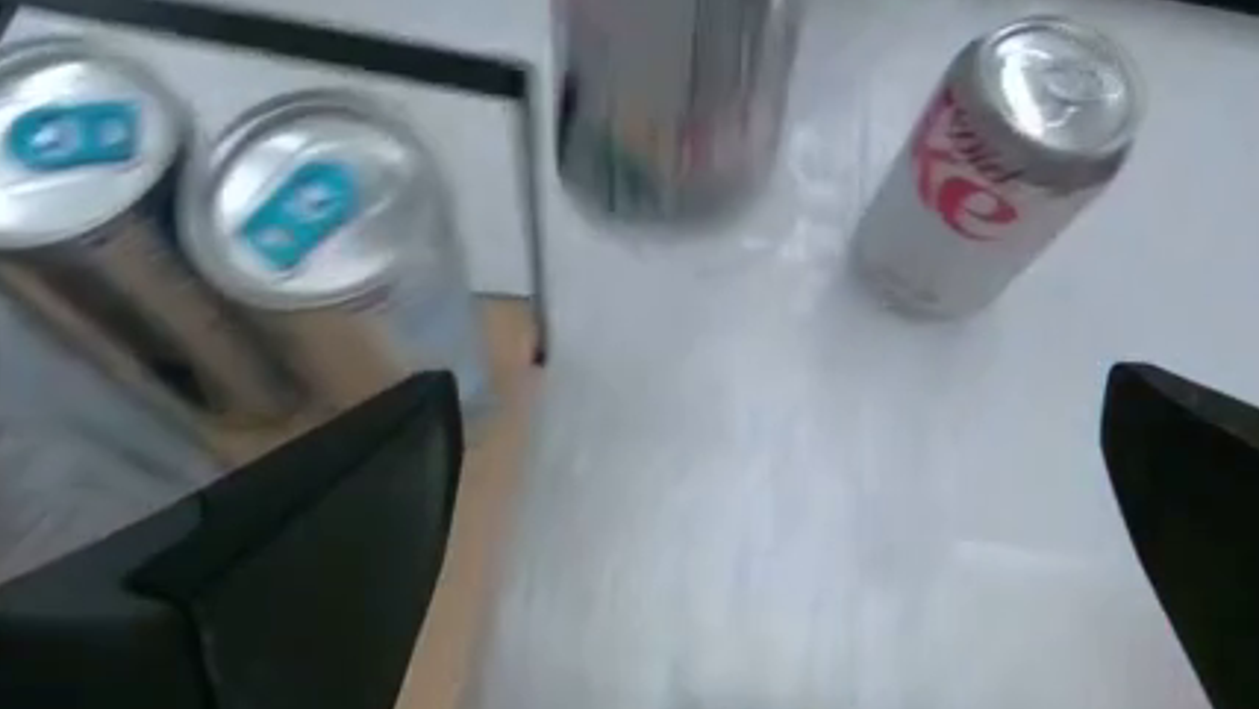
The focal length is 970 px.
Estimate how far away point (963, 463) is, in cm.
37.3
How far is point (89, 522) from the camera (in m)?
0.19
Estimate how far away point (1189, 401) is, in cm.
9.3
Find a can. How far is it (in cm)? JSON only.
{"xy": [1010, 157], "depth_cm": 29.5}
